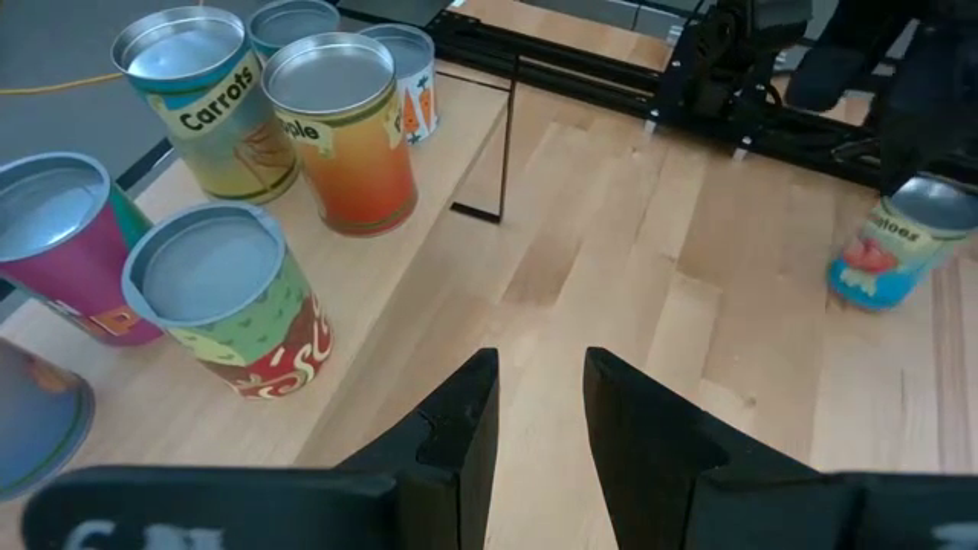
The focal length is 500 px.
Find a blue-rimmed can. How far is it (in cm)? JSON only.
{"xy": [922, 220], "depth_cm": 39.2}
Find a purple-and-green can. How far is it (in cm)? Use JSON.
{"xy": [72, 222], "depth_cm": 22.1}
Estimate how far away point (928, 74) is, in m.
0.321
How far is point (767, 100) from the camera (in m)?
0.591
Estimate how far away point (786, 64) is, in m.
0.632
